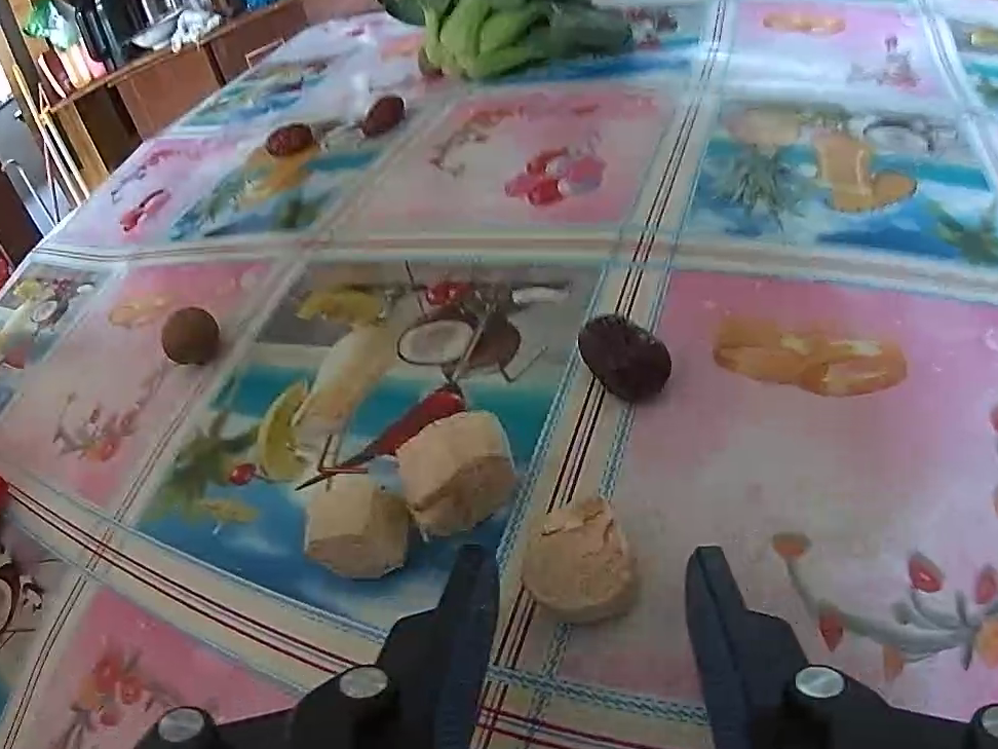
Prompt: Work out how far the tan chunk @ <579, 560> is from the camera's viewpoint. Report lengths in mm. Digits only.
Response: 114

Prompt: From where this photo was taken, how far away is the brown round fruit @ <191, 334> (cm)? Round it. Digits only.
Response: 20

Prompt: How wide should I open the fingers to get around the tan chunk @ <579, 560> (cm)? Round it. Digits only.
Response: 2

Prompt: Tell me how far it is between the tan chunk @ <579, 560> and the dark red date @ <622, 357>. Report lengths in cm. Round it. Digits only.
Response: 6

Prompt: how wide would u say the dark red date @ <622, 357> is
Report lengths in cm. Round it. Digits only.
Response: 2

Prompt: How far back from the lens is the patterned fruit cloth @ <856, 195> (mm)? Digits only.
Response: 213

